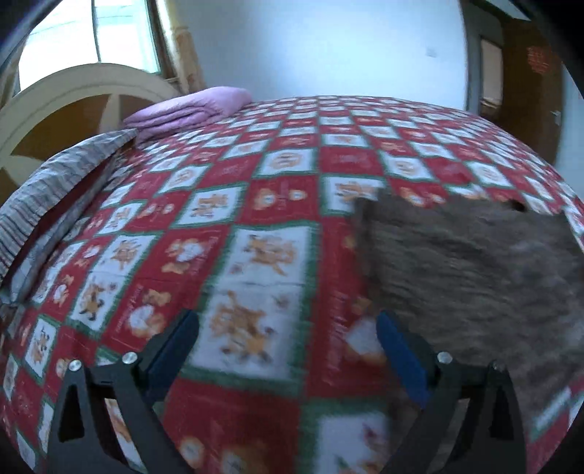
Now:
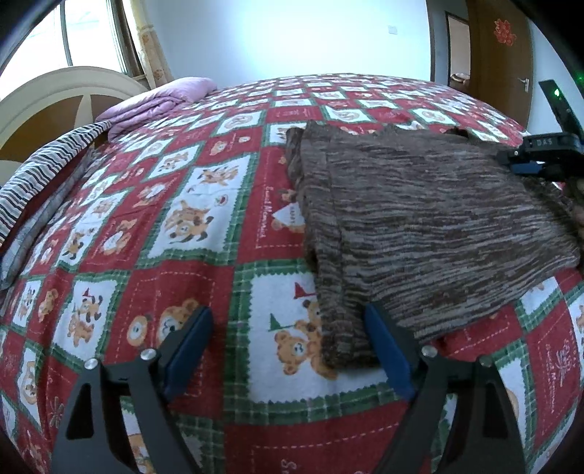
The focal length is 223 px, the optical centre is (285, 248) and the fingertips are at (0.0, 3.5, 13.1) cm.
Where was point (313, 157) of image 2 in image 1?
[391, 256]
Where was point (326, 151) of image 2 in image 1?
[402, 246]
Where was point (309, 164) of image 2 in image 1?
[388, 270]
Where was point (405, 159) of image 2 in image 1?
[479, 259]
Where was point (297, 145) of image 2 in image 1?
[369, 228]
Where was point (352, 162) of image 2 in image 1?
[431, 267]
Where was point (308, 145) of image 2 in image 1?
[382, 232]
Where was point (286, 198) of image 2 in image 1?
[360, 312]
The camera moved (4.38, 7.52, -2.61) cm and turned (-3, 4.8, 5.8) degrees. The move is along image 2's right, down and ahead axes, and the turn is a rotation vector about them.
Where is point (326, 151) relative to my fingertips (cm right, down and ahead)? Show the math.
Same point in image 1: (402, 246)
Lens distortion: too large to triangulate
Depth by eye ≈ 20.7 cm
Right of the camera ≈ 4.1 cm
Down from the camera ≈ -9.7 cm
From the fingertips = (right, down, depth) − fingertips = (4.1, -9.7, 20.7) − (0.0, 3.5, 13.1) = (4.1, -13.2, 7.6) cm
Between the fingers? no
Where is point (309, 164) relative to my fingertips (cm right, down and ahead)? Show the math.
Same point in image 1: (388, 270)
Lens distortion: small
Without the rotation = (388, 270) rotated by (3, -4.8, -5.8) degrees = (367, 249)
Shift in y = 249 − 164 = 85 px
Pixels from centre = 249 − 248 = 1 px
Depth = (focal length × move down − pixels from centre × move ahead) ÷ shift = (223 × 7.52 − 1 × (-2.61)) ÷ 85 = (1676.96 − (-2.61)) ÷ 85 = 1679.57 ÷ 85 = 19.8 cm
Right of the camera ≈ 2.3 cm
Down from the camera ≈ -7.8 cm
From the fingertips = (right, down, depth) − fingertips = (2.3, -7.8, 19.8) − (0.0, 3.5, 13.1) = (2.3, -11.3, 6.7) cm
Between the fingers? no
